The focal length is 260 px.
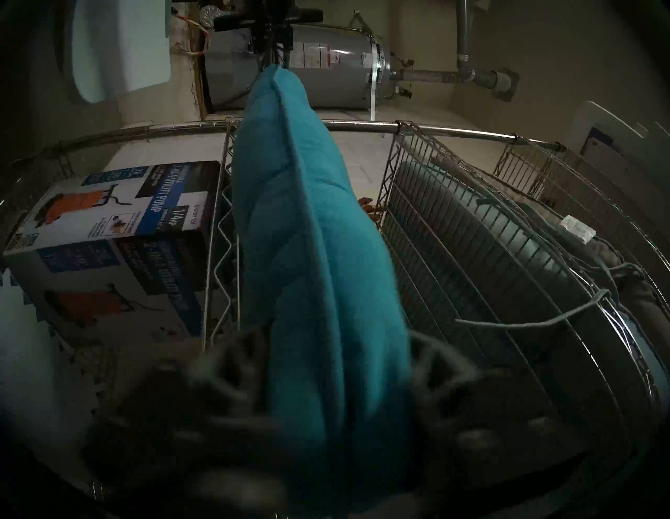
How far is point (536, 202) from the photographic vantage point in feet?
1.40

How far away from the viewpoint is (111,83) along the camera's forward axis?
0.30m

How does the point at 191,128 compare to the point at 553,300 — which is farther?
the point at 191,128

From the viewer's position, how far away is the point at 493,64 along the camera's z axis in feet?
6.73

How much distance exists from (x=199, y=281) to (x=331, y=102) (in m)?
2.16

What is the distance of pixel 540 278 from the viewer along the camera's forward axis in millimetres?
298

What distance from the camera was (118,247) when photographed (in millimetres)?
278

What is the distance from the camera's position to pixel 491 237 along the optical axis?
0.37 meters

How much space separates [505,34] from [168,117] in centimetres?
294.1

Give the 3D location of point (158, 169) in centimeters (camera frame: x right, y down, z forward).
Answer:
(-29.1, -14.1, 39.3)

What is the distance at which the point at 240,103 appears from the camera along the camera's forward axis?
6.083ft

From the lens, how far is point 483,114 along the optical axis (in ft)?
7.64

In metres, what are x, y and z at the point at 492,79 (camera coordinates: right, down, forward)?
(1.403, -1.514, 1.917)

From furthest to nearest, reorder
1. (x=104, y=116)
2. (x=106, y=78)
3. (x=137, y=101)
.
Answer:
(x=137, y=101) → (x=104, y=116) → (x=106, y=78)

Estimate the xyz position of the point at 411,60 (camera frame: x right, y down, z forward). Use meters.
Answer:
(0.784, -1.900, 2.261)

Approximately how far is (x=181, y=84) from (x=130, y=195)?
5.595 ft

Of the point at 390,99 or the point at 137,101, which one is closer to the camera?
the point at 137,101

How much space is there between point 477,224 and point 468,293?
0.12 m

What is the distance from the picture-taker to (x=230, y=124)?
0.43 m

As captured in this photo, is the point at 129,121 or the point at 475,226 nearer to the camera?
the point at 475,226

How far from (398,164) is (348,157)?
1092 millimetres

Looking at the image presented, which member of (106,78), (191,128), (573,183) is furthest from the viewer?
(573,183)

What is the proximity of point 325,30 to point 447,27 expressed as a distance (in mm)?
1371
